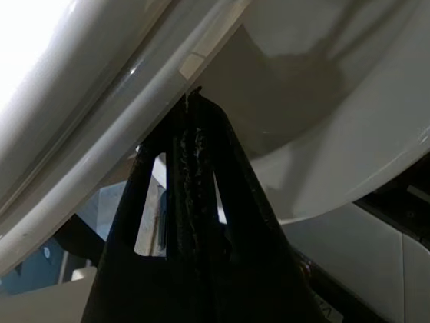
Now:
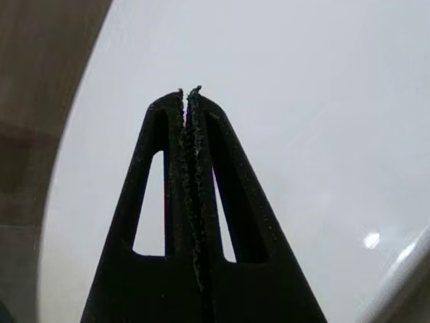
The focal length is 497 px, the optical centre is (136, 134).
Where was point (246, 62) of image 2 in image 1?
out of view
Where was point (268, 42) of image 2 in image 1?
out of view
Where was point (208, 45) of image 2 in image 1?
out of view
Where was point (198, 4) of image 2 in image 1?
out of view
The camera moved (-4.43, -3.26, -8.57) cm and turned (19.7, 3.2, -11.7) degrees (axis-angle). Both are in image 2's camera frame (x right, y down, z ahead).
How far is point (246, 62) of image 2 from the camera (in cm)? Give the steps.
In image 1: out of view, so can't triangulate
Depth by eye ≈ 31.5 cm
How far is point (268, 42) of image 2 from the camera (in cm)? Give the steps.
In image 1: out of view, so can't triangulate
Depth by eye ≈ 30.1 cm
